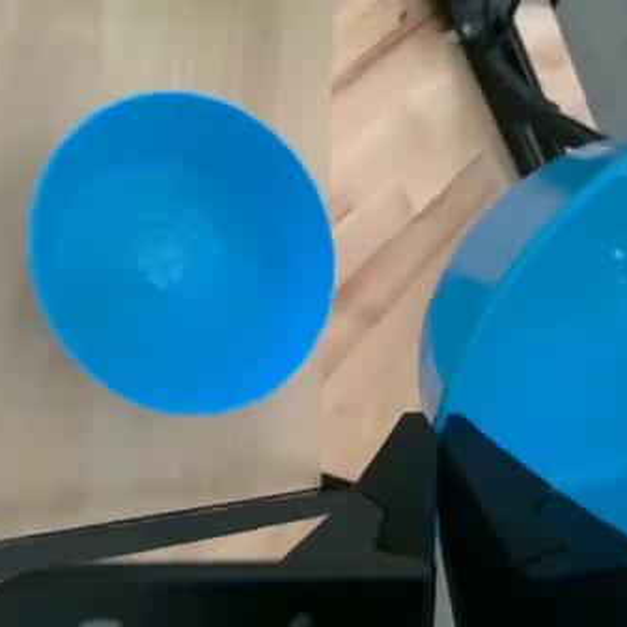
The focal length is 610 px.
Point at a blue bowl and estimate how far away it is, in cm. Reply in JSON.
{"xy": [183, 258], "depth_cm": 25.8}
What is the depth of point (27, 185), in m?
0.226
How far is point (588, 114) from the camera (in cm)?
76.6
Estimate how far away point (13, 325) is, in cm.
22.6
